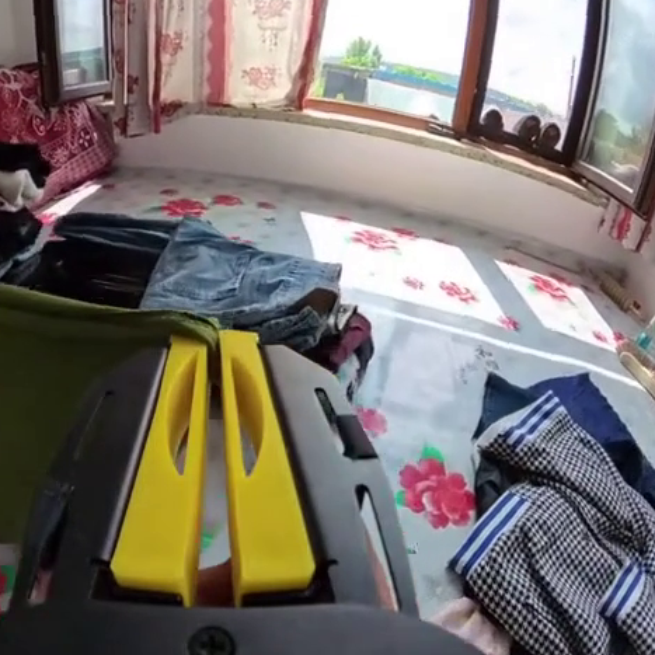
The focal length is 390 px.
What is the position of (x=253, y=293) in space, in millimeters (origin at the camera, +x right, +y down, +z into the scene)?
(-122, -57, 649)

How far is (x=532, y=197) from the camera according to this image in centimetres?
182.1

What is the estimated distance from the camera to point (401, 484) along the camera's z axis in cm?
65.9

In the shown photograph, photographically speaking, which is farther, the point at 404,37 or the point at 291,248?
the point at 404,37

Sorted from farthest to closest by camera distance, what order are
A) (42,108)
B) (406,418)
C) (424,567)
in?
(42,108), (406,418), (424,567)

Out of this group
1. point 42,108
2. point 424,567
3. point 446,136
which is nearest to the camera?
point 424,567

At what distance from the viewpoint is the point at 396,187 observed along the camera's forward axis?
183.2 centimetres

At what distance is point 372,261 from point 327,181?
25.62 inches

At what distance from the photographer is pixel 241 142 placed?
1.723 meters

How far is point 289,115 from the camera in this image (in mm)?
1651

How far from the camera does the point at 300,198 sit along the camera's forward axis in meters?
1.810

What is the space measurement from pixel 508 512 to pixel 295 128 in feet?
5.474

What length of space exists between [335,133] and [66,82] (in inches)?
49.10

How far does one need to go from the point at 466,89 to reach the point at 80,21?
1897 mm

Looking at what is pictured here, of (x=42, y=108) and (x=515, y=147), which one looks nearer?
(x=42, y=108)

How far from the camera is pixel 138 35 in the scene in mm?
1367

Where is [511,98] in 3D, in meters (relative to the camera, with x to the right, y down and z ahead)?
(1.018, -1.127, 1.796)

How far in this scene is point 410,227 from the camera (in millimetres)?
1770

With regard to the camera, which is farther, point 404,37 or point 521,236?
point 521,236

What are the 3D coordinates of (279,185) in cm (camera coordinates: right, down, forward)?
(-20.3, -68.4, 184.1)

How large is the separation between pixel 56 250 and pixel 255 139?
1312 millimetres

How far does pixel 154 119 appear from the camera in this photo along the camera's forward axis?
62.59 inches

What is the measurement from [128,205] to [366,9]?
1.439 metres
